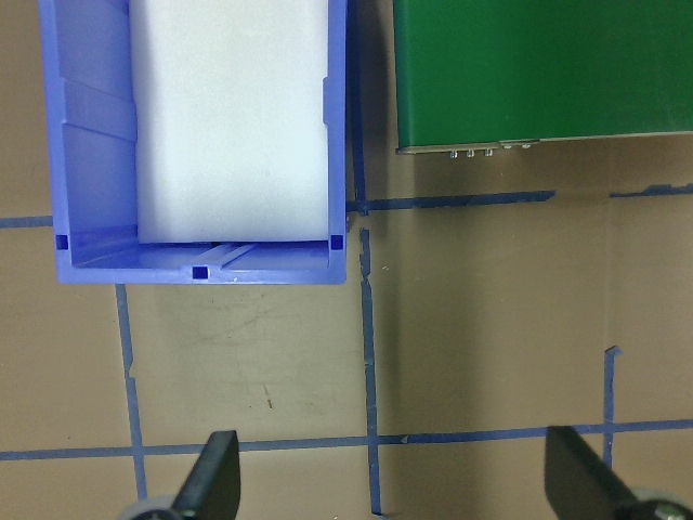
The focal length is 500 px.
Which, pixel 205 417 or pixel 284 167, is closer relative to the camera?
pixel 284 167

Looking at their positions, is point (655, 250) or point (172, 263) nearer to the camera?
point (172, 263)

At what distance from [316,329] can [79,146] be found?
0.856ft

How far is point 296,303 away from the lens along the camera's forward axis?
49.6 cm

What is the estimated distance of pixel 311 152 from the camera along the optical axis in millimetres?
444

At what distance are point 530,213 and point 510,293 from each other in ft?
0.259

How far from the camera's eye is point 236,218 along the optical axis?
0.452 metres

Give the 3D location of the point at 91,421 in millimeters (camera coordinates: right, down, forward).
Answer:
(-267, 166, 516)

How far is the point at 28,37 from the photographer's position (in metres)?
0.464

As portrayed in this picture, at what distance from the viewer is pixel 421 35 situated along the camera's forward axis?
39.0 cm

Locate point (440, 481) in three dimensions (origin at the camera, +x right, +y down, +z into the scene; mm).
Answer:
(93, 229, 520)

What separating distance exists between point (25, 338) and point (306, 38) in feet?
1.322

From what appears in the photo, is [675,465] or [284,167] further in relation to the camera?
[675,465]

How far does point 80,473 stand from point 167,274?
12.50 inches

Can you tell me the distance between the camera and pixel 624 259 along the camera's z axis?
486 mm

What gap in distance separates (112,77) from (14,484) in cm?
43.5

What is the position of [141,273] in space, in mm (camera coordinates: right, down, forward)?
(-146, 9, 349)

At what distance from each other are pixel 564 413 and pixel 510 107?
12.24 inches

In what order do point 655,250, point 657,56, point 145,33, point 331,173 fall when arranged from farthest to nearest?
1. point 655,250
2. point 145,33
3. point 657,56
4. point 331,173

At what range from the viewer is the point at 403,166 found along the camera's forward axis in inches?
18.75

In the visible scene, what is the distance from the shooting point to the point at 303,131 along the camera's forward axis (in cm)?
44.2

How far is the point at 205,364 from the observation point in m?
0.506

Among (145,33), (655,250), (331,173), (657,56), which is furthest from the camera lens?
(655,250)
